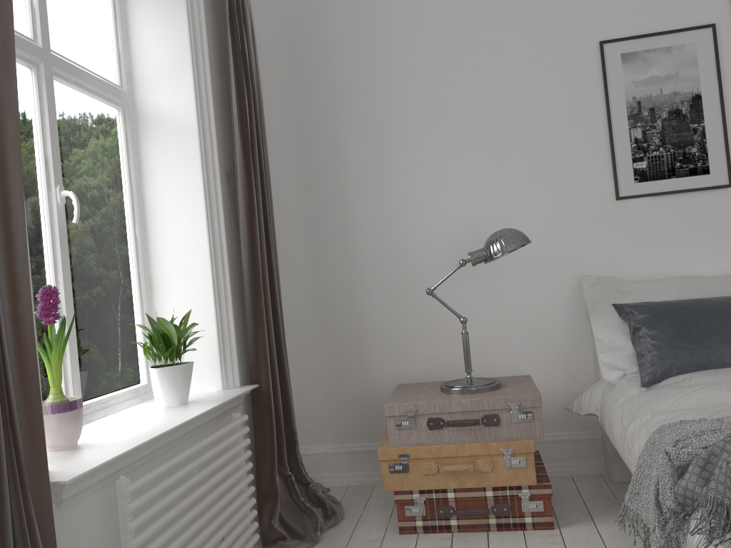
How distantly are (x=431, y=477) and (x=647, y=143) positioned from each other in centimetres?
195

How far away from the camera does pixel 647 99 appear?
3168 mm

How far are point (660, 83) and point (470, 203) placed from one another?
3.62ft

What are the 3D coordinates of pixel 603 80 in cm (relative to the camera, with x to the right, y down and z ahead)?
(120, -98, 320)

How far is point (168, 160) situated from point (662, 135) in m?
2.38

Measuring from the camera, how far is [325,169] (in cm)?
345

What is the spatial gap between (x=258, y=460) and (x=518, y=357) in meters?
1.42

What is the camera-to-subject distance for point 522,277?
129 inches

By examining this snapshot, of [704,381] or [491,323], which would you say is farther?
[491,323]

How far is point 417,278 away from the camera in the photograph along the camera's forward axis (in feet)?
11.0

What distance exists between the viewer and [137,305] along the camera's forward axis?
267 cm

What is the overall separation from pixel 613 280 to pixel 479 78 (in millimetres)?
1242

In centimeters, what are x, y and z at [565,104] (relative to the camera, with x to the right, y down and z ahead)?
(102, -87, 324)

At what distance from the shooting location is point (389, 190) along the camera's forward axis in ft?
11.1

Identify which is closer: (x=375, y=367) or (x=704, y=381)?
(x=704, y=381)

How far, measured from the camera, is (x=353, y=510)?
301cm

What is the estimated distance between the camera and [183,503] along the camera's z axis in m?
1.95

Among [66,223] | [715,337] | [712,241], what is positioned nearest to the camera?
[66,223]

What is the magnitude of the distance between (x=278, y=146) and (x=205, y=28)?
850mm

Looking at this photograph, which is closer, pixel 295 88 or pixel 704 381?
pixel 704 381

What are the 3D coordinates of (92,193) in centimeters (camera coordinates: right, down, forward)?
(-105, -31, 244)

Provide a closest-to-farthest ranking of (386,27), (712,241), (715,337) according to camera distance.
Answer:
(715,337), (712,241), (386,27)

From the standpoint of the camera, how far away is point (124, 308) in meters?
2.59
